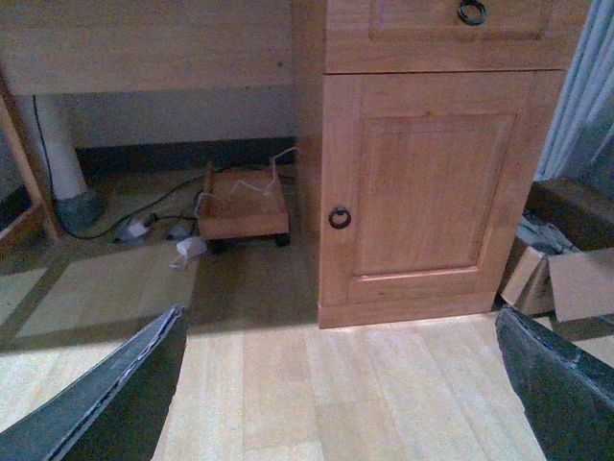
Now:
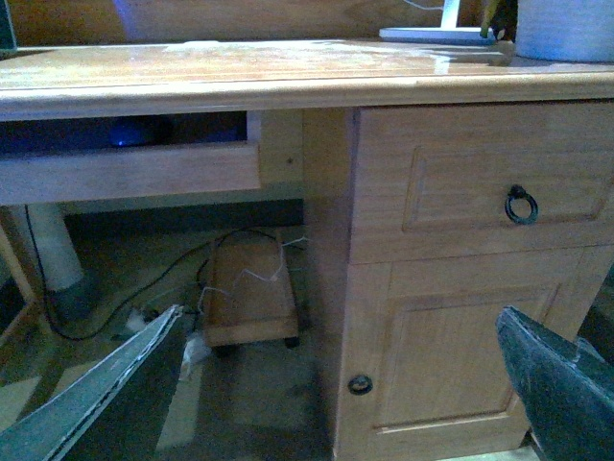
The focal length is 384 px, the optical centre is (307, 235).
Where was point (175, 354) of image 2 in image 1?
on the gripper
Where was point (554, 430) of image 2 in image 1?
on the gripper
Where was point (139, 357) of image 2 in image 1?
on the gripper
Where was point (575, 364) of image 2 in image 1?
on the gripper
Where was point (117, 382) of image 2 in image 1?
on the gripper
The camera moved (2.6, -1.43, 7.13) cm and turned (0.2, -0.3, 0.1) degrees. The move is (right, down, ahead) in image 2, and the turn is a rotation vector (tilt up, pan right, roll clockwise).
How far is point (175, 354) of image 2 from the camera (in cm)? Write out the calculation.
Match in image 1: it moves with the camera, so can't triangulate
Depth: about 9.2 cm
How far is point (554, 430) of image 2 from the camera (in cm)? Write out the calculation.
Match in image 1: it moves with the camera, so can't triangulate
Depth: about 8.1 cm
